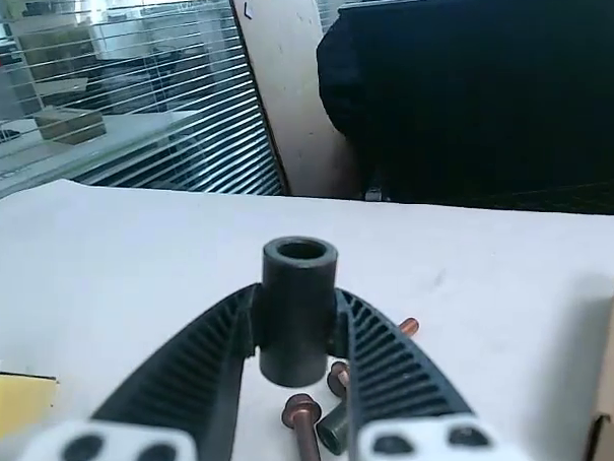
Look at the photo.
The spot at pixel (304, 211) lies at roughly 20 in from the camera.
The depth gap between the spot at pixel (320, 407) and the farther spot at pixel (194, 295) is 5 in.
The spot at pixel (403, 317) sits 12 in from the camera.
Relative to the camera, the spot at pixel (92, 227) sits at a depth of 22 in.
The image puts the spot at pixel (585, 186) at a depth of 28 in.
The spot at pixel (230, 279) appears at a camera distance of 16 in.
